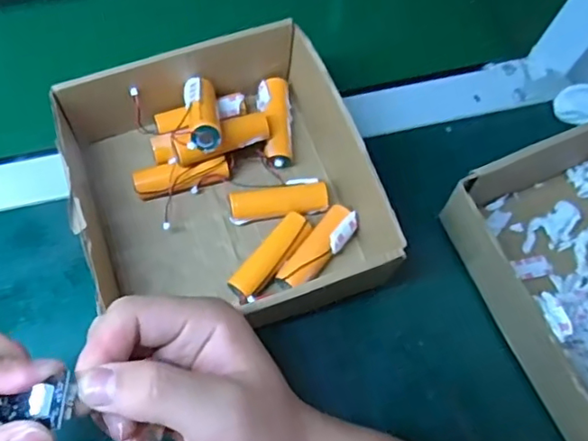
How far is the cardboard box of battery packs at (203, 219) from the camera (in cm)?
40.8
